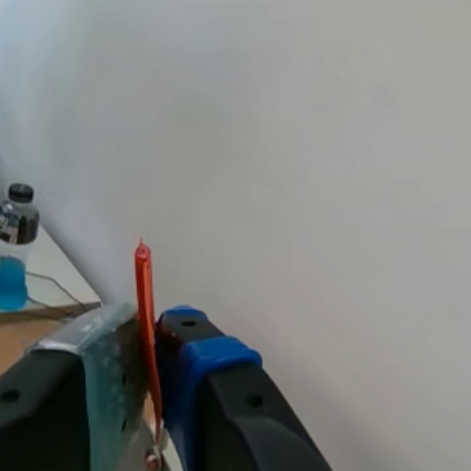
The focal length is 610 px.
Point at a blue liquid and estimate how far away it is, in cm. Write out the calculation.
Position in the image: (8, 286)
Endpoints: (7, 258), (7, 310)
Size in pixels = 310 - 258 = 52 px
True size: about 9.0 cm
Distance = focal length * true size / size in pixels = 610 * 9.0 / 52 = 105.6 cm
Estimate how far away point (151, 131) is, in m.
1.010
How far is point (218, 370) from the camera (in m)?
0.101
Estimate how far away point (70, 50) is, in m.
1.184
